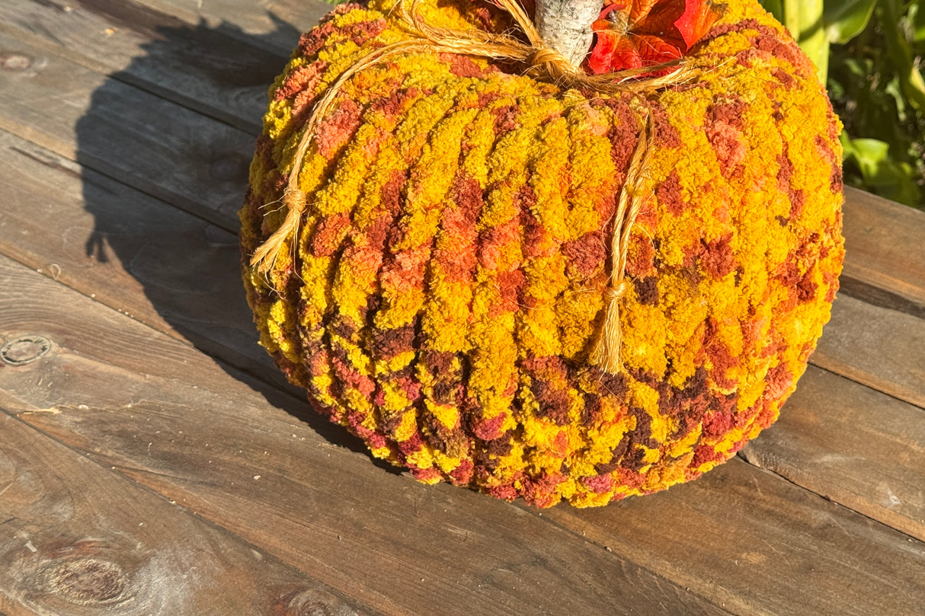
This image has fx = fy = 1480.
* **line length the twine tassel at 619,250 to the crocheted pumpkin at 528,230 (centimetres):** 4.0
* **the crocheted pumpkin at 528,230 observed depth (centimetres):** 63.3
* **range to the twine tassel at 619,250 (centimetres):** 62.5
